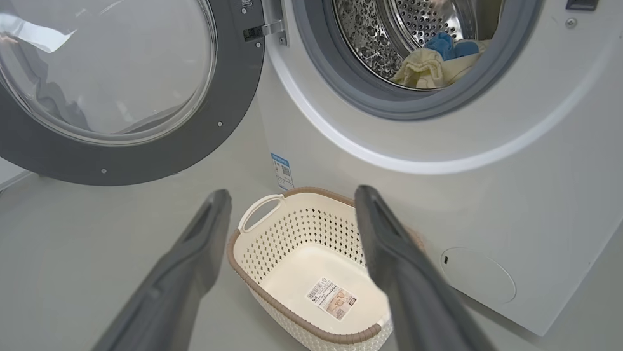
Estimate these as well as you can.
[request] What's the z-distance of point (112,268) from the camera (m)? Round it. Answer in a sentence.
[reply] The z-distance from the camera to point (112,268) is 0.68 meters.
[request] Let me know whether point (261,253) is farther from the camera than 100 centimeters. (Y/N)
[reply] N.
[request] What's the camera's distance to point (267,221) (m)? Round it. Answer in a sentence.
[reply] Point (267,221) sits 0.58 meters from the camera.
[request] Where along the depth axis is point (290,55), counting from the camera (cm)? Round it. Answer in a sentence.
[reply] In this image, the depth of point (290,55) is roughly 53 centimeters.
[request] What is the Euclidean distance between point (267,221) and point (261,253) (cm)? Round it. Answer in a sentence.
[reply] A string stretched from point (267,221) to point (261,253) would measure 6 centimeters.
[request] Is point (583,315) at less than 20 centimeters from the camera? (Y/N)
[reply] N.
